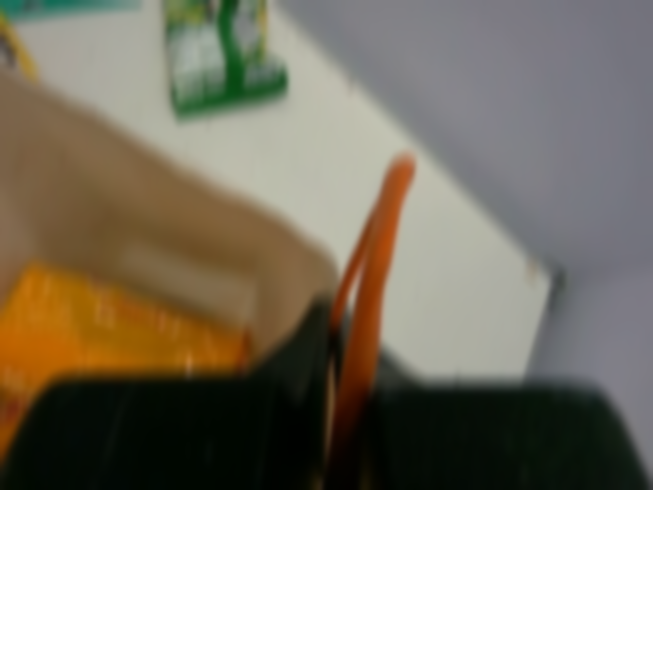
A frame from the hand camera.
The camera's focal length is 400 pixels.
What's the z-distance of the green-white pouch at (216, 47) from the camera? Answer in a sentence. The green-white pouch at (216, 47) has a depth from the camera of 0.424 metres.
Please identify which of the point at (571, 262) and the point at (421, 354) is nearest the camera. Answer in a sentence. Depth-wise, of the point at (571, 262) and the point at (421, 354), the nearer is the point at (421, 354).
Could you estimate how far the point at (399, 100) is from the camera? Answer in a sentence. The camera is separated from the point at (399, 100) by 0.587 metres.
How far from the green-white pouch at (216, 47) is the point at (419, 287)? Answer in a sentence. Measured point to point, the point at (419, 287) and the green-white pouch at (216, 47) are 0.366 metres apart.
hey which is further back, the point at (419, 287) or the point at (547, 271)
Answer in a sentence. Between the point at (419, 287) and the point at (547, 271), the more distant from the lens is the point at (547, 271).
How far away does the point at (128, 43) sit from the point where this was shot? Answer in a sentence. The point at (128, 43) lies at roughly 0.428 metres from the camera.
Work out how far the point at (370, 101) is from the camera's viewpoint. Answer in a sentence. The point at (370, 101) appears at a camera distance of 0.573 metres.
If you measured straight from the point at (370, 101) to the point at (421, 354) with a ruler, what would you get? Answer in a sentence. The distance separating the point at (370, 101) and the point at (421, 354) is roughly 0.355 metres.
